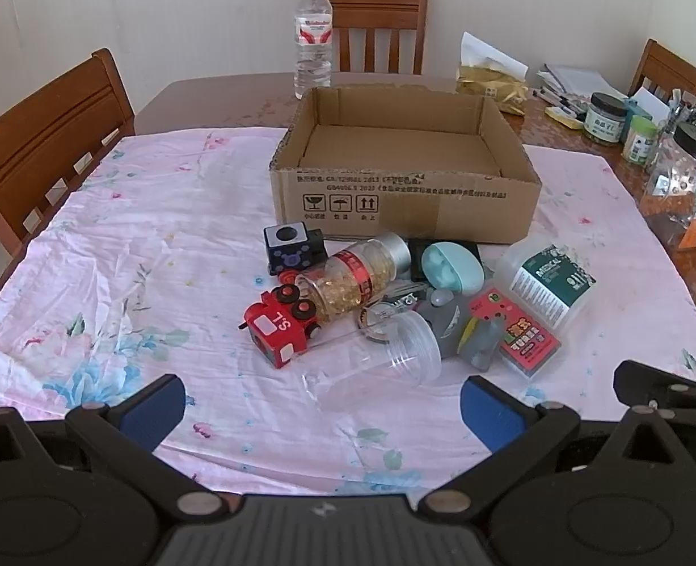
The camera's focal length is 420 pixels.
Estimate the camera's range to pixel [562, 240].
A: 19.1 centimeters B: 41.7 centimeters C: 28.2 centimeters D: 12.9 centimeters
B
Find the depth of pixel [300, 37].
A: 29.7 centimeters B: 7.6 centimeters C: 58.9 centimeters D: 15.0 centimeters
C
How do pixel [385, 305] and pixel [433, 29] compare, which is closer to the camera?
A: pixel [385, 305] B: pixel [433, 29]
A
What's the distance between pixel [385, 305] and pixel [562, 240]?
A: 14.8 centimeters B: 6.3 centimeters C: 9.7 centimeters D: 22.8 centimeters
D
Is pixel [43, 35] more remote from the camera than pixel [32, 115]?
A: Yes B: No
A
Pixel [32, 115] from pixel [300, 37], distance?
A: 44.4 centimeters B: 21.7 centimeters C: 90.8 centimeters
A
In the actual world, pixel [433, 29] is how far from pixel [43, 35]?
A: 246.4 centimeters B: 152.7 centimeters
B
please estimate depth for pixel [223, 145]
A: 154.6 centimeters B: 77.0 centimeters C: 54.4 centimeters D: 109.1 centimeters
C
